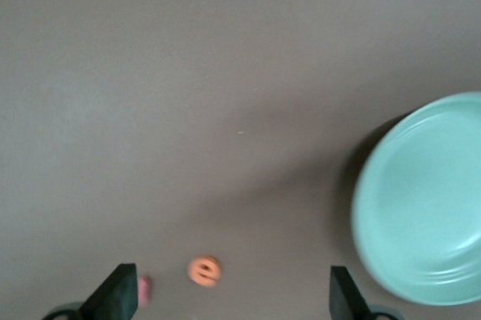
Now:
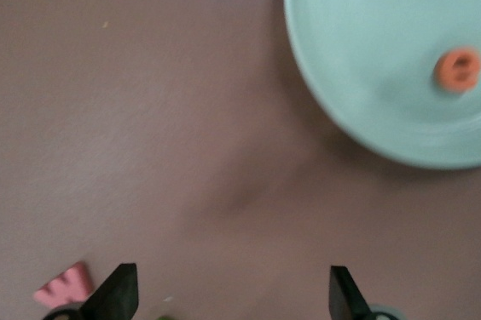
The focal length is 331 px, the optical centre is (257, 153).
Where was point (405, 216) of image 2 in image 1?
hidden
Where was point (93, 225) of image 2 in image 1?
[170, 256]
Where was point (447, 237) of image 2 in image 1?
out of view
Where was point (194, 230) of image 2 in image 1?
[239, 281]
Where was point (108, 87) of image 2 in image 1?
[224, 170]
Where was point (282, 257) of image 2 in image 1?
[288, 318]
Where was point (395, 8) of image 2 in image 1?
[419, 192]
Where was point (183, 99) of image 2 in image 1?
[270, 196]
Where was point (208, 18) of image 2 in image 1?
[308, 153]
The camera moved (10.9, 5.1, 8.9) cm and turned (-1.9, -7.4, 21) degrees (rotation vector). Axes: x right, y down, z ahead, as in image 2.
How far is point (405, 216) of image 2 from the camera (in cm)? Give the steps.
In image 1: hidden, so can't triangulate
Estimated depth ≈ 22.7 cm
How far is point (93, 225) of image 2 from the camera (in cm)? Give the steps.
In image 1: (170, 256)
Lens distortion: small
With the camera's turn undone = (170, 256) rotated by (1.9, 7.4, -21) degrees = (253, 259)
Parallax in x = 253 - 93 = 160 px
Pixels from centre = 253 - 257 = -4 px
Depth = (focal length * move right - pixels from centre * move ahead) / parallax = (331 * 10.9 - (-4) * 8.9) / 160 = (3607.9 - (-35.6)) / 160 = 3643.5 / 160 = 22.8 cm
